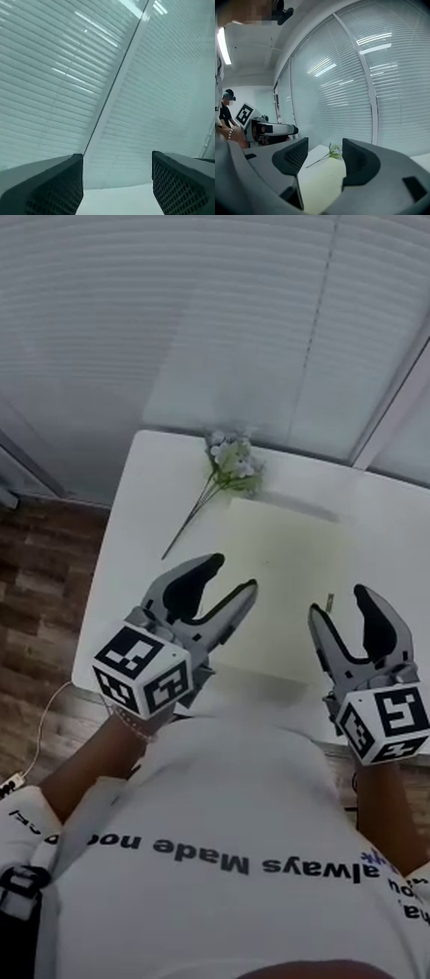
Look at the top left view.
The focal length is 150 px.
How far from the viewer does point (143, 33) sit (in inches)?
20.60

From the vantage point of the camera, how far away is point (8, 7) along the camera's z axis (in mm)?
292

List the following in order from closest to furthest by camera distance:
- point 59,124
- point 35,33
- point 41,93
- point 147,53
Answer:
point 35,33 < point 41,93 < point 59,124 < point 147,53

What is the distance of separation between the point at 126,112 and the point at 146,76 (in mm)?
175

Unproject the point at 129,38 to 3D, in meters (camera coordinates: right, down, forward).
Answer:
(0.083, -0.261, 0.508)

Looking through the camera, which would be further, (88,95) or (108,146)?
(108,146)

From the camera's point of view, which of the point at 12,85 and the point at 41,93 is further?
the point at 41,93

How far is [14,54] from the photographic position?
0.347 meters

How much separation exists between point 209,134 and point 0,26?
150.3cm

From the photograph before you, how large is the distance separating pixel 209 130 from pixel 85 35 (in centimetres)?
125.0

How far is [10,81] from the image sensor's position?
0.364 metres

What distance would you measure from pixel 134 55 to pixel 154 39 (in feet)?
0.439

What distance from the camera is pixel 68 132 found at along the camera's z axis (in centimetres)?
50.5

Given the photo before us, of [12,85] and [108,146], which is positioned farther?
[108,146]

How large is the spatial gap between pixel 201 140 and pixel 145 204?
754mm

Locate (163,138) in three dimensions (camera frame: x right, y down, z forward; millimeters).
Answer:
(301, 173, 775)

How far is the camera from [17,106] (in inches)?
15.50

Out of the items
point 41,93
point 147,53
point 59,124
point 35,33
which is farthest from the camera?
point 147,53

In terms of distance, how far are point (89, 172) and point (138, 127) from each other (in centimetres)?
28.4

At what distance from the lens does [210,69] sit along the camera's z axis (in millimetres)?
879

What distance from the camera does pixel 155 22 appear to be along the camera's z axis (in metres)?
0.536

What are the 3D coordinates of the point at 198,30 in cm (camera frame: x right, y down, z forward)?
(55.8, -45.0, 71.2)

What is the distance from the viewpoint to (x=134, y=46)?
49.3cm
